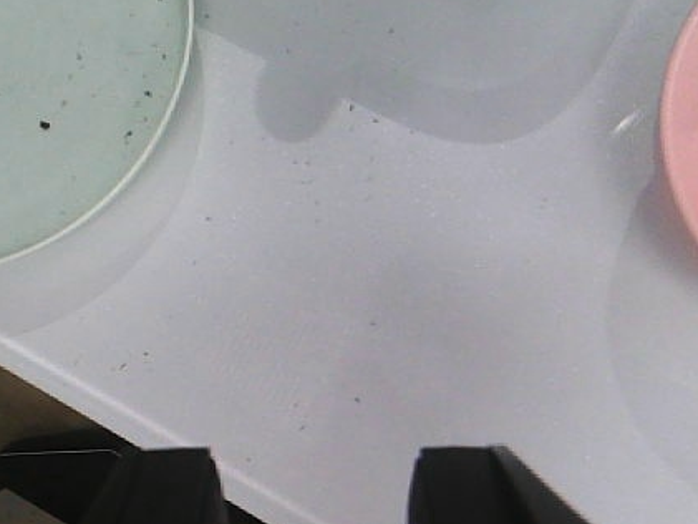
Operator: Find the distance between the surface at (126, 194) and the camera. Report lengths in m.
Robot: It's roughly 0.302 meters from the lens.
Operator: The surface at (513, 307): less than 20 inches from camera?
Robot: Yes.
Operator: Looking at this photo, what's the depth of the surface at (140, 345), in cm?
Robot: The surface at (140, 345) sits about 29.0 centimeters away.
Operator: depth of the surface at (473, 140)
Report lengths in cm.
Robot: 30.0 centimeters or so.
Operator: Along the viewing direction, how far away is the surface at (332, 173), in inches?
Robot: The depth is 11.8 inches.
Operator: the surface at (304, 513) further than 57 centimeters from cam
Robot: No.
